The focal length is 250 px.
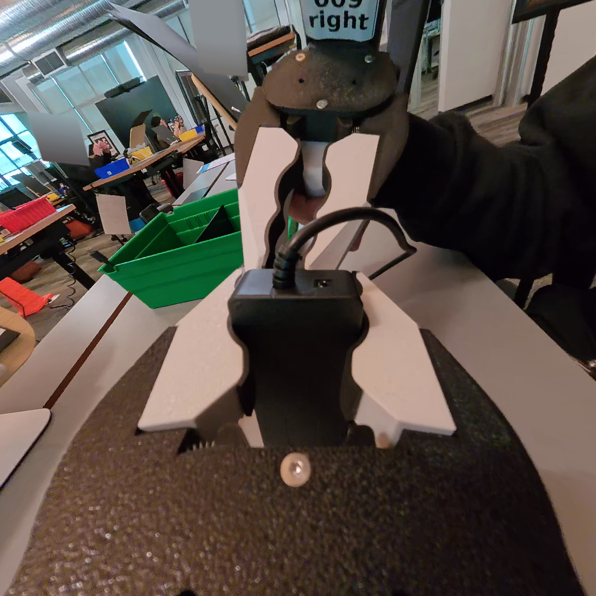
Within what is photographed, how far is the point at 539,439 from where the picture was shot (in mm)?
169

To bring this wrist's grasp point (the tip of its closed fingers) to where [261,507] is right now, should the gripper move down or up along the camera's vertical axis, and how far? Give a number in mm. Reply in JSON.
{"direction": "down", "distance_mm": 52}

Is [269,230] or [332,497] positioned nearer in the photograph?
[332,497]

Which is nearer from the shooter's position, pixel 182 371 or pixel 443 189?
pixel 182 371

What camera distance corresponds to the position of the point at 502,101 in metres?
2.921

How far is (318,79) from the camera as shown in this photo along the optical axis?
0.141 m

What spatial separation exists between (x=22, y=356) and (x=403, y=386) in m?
0.418

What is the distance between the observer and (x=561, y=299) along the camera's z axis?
29.7 centimetres

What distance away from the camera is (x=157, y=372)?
7.5 centimetres

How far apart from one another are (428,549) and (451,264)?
33.0cm

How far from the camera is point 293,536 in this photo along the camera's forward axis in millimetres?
42

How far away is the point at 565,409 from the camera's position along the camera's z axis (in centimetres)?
17.6

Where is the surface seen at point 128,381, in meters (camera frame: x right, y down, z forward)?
(-0.049, 0.024, 0.072)

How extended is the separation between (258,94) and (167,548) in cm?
19.4

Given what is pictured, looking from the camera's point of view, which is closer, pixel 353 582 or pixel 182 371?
pixel 353 582

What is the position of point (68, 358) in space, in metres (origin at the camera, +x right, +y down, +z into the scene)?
(-0.386, 0.102, 0.421)

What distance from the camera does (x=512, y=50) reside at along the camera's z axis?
8.627 feet

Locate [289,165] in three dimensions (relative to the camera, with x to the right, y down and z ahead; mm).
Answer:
(-4, -69, 131)

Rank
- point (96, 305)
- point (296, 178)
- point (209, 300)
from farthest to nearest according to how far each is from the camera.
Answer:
point (96, 305)
point (296, 178)
point (209, 300)

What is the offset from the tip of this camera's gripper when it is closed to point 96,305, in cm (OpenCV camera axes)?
(-43.6, 3.1, 38.9)

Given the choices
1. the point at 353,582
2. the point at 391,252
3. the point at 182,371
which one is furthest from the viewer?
the point at 391,252

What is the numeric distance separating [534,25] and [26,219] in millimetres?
4582

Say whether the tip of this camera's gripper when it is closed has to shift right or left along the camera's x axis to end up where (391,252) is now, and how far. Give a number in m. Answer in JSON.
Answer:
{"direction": "right", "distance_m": 0.138}

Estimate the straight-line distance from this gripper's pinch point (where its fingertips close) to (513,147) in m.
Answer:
0.303

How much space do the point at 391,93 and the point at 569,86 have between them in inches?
10.49

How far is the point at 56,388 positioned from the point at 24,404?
4.8 cm

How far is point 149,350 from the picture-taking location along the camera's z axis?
0.082m
